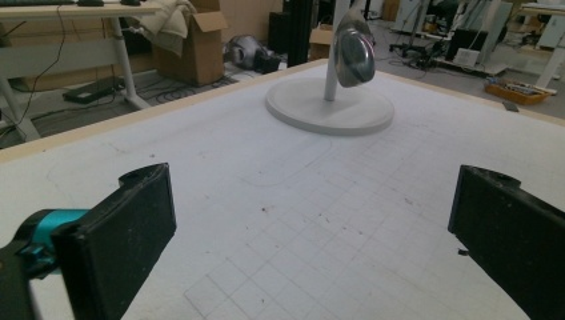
Query: What is the direct line distance between the surface at column 355, row 287 and the surface at column 143, row 62?
a) 4.89 m
b) 1.45 m
c) 2.66 m
Result: c) 2.66 m
Query: What is the distance between the camera and the surface at column 220, row 63?
a) 4.79 m
b) 9.87 m
c) 2.33 m
d) 1.13 m
Result: c) 2.33 m
Query: Give me the range from the camera to the surface at column 417, row 50.
a) 5.35 m
b) 11.96 m
c) 8.00 m
d) 3.57 m
Result: d) 3.57 m
Query: How far off is the surface at column 251, row 195 from whoever took this picture?
a) 0.17 m
b) 0.48 m
c) 0.29 m
d) 0.10 m
Result: c) 0.29 m
Query: The surface at column 432, row 300 is how far from the camera?
a) 0.13 m
b) 0.20 m
c) 0.47 m
d) 0.31 m
Result: b) 0.20 m
Query: Find the depth of the surface at column 473, row 47.
a) 3.13 m
b) 5.06 m
c) 1.94 m
Result: a) 3.13 m
Query: For this image, determine the depth of the surface at column 143, row 62.
a) 3.62 m
b) 2.40 m
Result: b) 2.40 m
Query: How much distance separates the camera from the surface at column 355, row 287?
a) 0.21 m
b) 0.36 m
Result: a) 0.21 m
